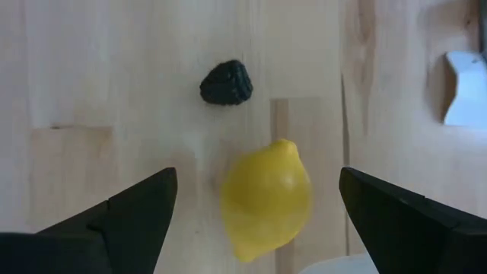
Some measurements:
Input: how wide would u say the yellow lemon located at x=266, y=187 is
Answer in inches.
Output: 1.8in.
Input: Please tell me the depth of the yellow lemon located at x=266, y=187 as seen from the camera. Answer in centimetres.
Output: 10.7cm.
